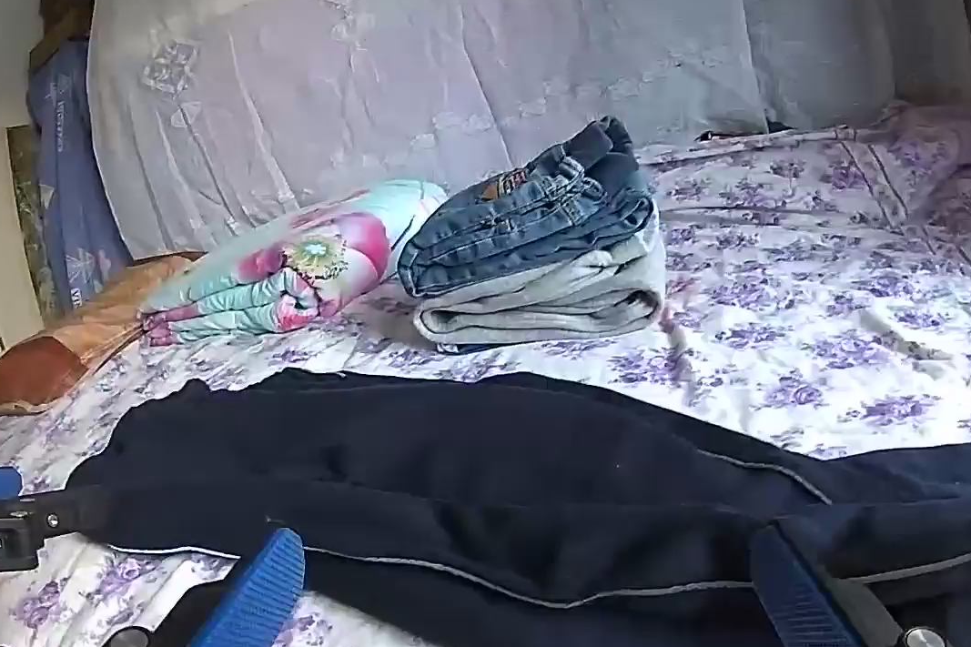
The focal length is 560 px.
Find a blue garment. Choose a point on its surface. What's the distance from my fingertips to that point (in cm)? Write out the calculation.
Where the fingertips would meet: pixel (534, 523), depth ~ 12.9 cm
Blue garment: pixel (579, 197), depth ~ 47.2 cm
Ahead = object depth - fingertip depth = 47.2 - 12.9 = 34.3 cm
Right of the fingertips ~ 4.2 cm
Down from the fingertips ~ -18.5 cm
Straight-line distance = sqrt(ahead**2 + right**2 + down**2) = sqrt(34.3**2 + 4.2**2 + (-18.5)**2) = 39.2 cm
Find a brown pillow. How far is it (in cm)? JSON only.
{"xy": [88, 328], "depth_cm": 76.1}
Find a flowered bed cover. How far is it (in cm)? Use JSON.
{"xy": [867, 288], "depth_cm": 49.1}
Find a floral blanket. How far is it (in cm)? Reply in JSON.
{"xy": [300, 267], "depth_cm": 67.7}
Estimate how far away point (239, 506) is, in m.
0.294
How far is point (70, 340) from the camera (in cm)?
71.9
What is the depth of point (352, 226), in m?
0.782
